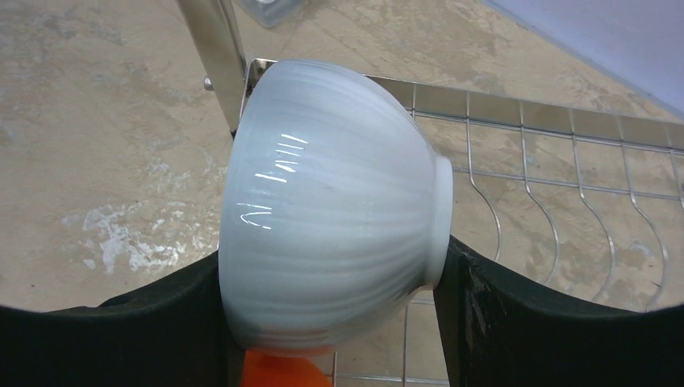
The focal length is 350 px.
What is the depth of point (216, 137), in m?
0.256
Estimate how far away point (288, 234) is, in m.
0.090
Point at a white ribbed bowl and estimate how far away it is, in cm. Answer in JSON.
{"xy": [335, 215], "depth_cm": 9.3}
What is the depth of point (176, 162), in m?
0.247
